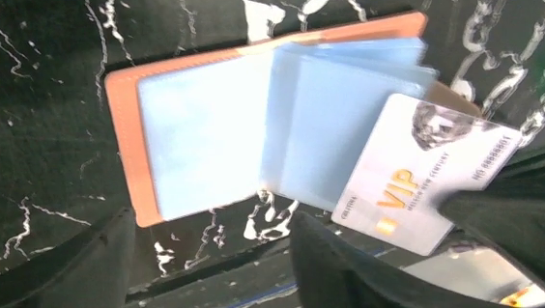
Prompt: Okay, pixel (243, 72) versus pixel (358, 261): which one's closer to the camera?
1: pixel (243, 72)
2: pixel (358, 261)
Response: 2

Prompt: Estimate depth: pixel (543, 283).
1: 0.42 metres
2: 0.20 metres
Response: 2

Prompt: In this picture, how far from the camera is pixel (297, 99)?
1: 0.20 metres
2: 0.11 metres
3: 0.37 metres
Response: 1

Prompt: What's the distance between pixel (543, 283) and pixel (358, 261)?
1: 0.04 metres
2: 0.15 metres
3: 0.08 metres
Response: 2

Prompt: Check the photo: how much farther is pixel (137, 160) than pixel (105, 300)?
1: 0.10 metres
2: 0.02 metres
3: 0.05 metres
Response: 1

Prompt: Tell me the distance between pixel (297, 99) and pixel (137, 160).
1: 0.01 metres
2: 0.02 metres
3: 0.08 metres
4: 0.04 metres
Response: 3

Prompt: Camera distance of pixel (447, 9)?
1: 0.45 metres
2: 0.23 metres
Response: 2

